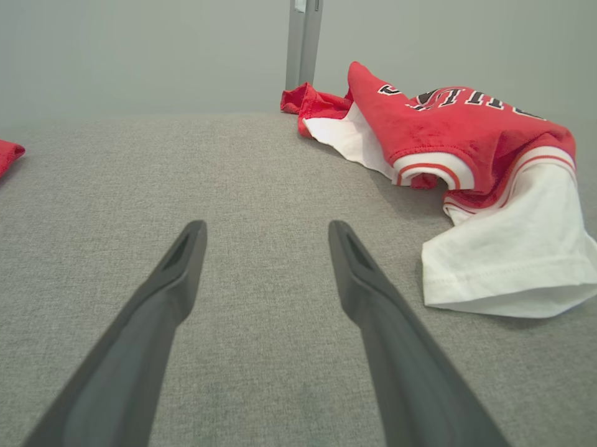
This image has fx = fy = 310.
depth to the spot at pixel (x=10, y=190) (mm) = 237
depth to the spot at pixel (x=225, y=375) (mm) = 159
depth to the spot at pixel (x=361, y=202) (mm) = 268
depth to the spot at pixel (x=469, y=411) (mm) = 57
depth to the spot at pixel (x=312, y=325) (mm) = 184
